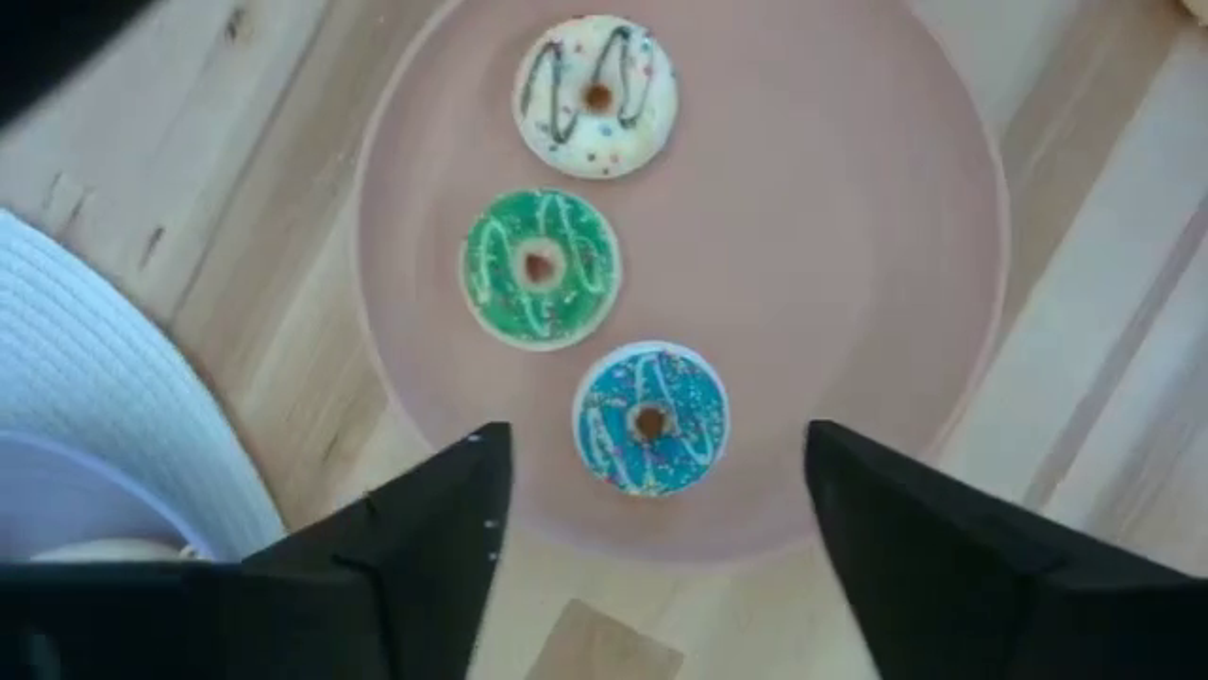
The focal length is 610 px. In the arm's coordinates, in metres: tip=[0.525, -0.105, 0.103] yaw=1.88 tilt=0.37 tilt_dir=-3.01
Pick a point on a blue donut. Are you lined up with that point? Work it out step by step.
Blue donut: pixel (652, 378)
Where the gripper would land: (624, 413)
Error right in the image ≈ 0.009 m
Error up in the image ≈ 0.011 m
Image right, in the arm's axes = (cos(yaw), sin(yaw)) = (cos(1.88), sin(1.88)) = (-0.304, 0.953)
Image up, in the arm's axes = (-sin(yaw), cos(yaw)) = (-0.953, -0.304)
Move = error right · image right + error up · image up = 0.009 · (-0.304, 0.953) + 0.011 · (-0.953, -0.304) = (-0.013, 0.005) m
Target = tip + move = (0.525, -0.105) + (-0.013, 0.005) = (0.512, -0.100) m
Distance to move = √((-0.013)² + 0.005²) = 0.014 m
Lined up (within 0.02 m)? 0.014 < 0.02, so yes
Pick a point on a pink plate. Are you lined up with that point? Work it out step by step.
Pink plate: pixel (806, 220)
Where the gripper would land: (624, 413)
Error right in the image ≈ 0.061 m
Error up in the image ≈ 0.061 m
Image right, in the arm's axes = (cos(yaw), sin(yaw)) = (cos(1.88), sin(1.88)) = (-0.304, 0.953)
Image up, in the arm's axes = (-sin(yaw), cos(yaw)) = (-0.953, -0.304)
Move = error right · image right + error up · image up = 0.061 · (-0.304, 0.953) + 0.061 · (-0.953, -0.304) = (-0.077, 0.040) m
Target = tip + move = (0.525, -0.105) + (-0.077, 0.040) = (0.448, -0.065) m
Distance to move = √((-0.077)² + 0.040²) = 0.087 m
Lined up (within 0.02 m)? 0.087 ≥ 0.02, so no
